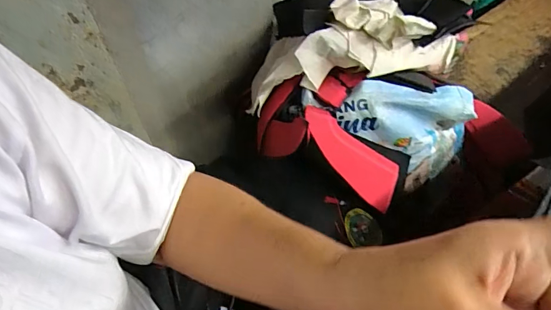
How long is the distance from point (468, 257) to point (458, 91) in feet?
1.502

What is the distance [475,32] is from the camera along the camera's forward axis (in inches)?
36.34

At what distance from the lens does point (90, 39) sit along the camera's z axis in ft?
1.468

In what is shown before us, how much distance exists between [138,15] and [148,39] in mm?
36

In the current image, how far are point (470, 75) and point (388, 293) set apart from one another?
0.812 meters

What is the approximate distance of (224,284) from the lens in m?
0.304

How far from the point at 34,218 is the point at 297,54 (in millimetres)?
402

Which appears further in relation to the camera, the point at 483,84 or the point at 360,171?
the point at 483,84

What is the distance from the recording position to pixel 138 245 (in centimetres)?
31.1

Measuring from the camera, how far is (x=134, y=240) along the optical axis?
30.5 cm

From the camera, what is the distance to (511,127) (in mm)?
674

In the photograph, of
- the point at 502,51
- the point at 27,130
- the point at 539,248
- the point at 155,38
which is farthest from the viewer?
the point at 502,51

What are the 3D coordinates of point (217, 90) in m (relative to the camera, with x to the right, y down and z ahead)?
(-0.110, -0.122, 0.739)

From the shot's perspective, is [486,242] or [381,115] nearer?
[486,242]

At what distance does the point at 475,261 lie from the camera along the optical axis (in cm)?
16.9

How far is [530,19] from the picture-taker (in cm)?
94.2

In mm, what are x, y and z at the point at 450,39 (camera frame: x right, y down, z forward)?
(268, -177, 595)

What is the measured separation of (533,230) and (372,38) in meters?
0.443

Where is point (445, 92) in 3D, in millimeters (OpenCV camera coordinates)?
(247, -90, 565)

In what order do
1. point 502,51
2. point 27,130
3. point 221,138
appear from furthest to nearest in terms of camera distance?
point 502,51
point 221,138
point 27,130

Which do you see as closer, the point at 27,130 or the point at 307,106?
the point at 27,130

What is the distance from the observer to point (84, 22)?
43.1 centimetres

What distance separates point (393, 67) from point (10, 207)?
493mm
